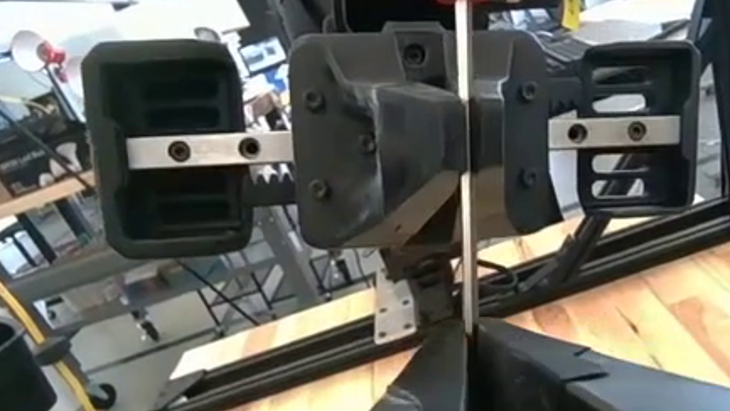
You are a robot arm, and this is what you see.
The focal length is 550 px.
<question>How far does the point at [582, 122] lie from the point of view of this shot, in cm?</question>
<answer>17.2 centimetres</answer>
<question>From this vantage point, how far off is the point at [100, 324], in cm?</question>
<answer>338.0 centimetres</answer>
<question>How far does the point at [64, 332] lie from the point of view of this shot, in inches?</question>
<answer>98.6 inches</answer>
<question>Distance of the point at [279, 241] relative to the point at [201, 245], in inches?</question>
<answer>83.0 inches</answer>
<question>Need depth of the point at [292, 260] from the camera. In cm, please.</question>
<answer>229.0 centimetres</answer>
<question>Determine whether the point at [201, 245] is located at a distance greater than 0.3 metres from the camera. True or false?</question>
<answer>False</answer>
